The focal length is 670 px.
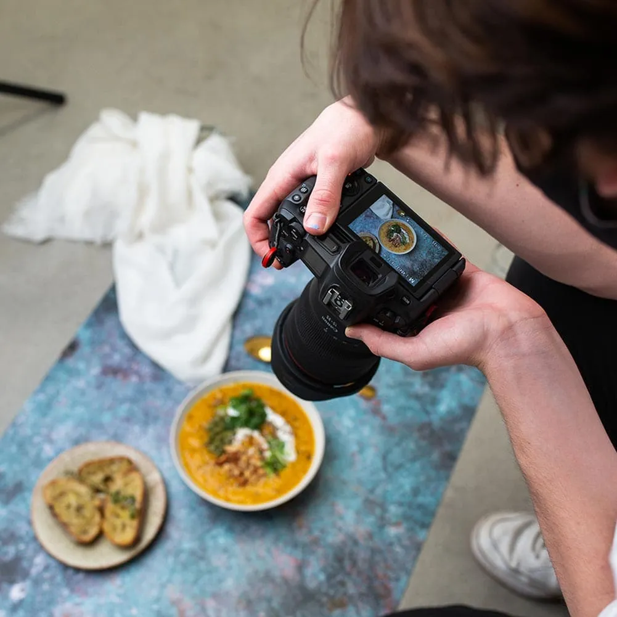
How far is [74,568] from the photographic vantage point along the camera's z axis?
105 cm

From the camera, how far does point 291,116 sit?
177cm

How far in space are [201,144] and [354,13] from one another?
113cm

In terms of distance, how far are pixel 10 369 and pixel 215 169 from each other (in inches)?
22.8

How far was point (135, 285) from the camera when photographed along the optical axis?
4.31 ft

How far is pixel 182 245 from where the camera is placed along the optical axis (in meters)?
1.36

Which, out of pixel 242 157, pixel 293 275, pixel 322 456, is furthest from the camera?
pixel 242 157

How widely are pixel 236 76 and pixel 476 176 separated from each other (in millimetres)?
1502

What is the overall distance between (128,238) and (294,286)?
1.16ft

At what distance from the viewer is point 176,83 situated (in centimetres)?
180

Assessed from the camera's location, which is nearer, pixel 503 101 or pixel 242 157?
pixel 503 101

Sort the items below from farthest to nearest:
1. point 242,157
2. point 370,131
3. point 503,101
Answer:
point 242,157 > point 370,131 > point 503,101

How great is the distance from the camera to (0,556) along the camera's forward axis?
3.48ft

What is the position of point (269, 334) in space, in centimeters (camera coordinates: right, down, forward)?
(-8, 5, 132)

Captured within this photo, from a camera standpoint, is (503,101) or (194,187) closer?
(503,101)

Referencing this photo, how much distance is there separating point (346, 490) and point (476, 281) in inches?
22.7

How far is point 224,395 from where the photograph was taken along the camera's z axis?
1197 mm

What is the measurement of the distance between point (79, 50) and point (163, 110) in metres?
0.35

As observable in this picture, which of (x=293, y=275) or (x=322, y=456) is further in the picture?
(x=293, y=275)

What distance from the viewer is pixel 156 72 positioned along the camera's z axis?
1.82m

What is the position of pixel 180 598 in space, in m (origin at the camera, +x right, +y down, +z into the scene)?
(-0.20, 0.45, 1.04)

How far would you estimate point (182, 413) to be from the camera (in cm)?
115

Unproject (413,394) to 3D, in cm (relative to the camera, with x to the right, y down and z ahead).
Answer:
(20, 16, 127)
